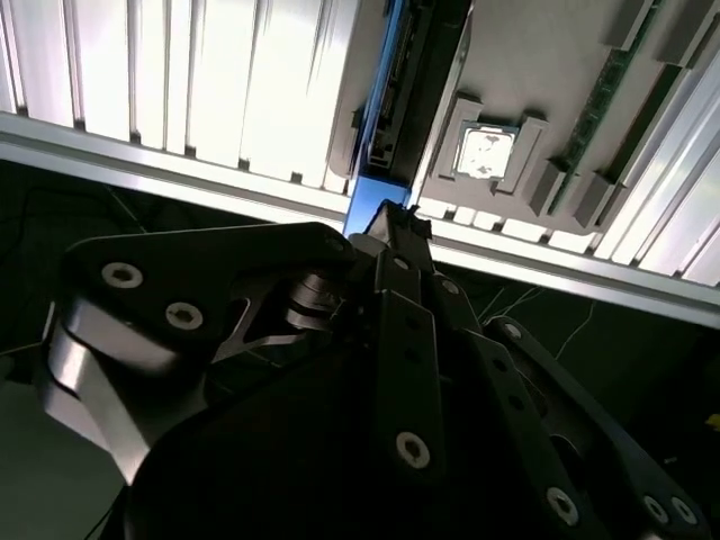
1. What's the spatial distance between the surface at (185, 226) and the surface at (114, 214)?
0.199 m
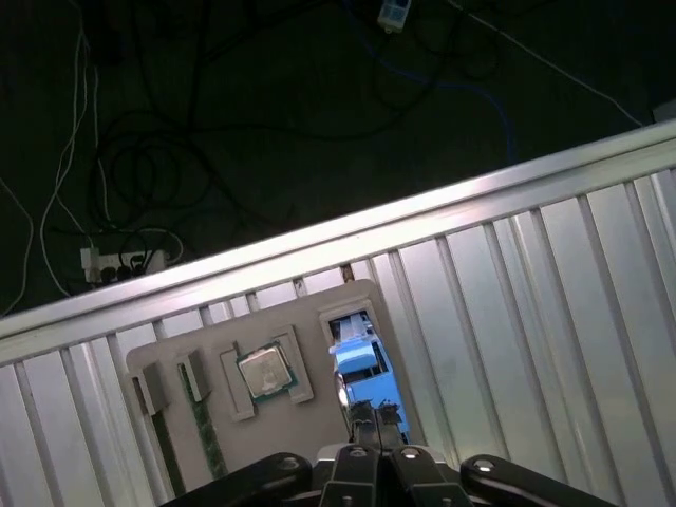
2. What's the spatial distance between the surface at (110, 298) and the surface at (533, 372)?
0.346 m
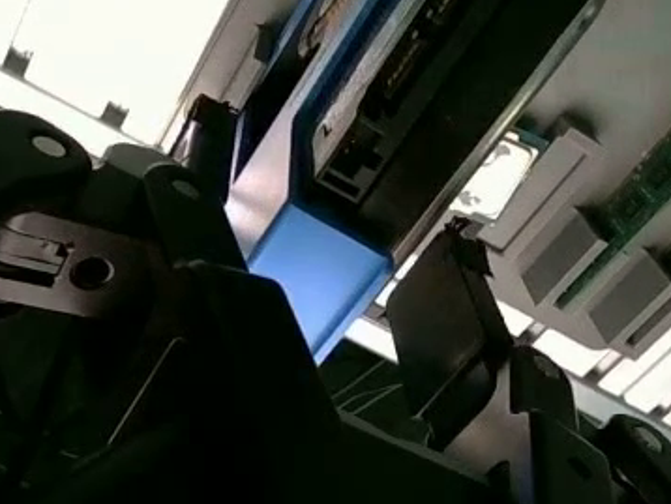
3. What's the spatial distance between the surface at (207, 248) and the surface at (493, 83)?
0.052 m
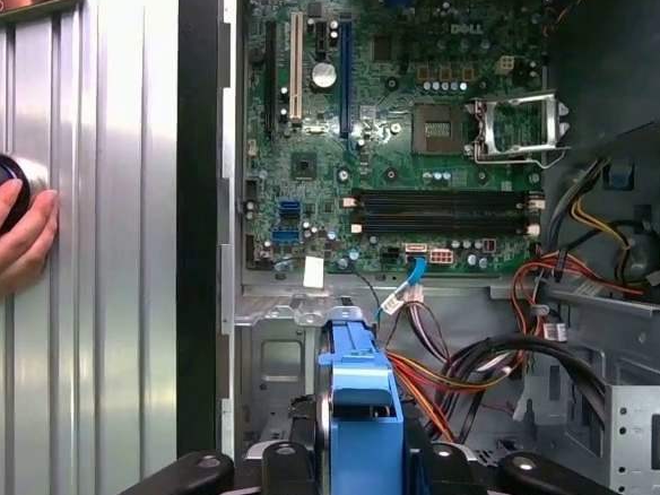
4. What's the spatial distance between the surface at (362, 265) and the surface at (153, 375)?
0.208 m
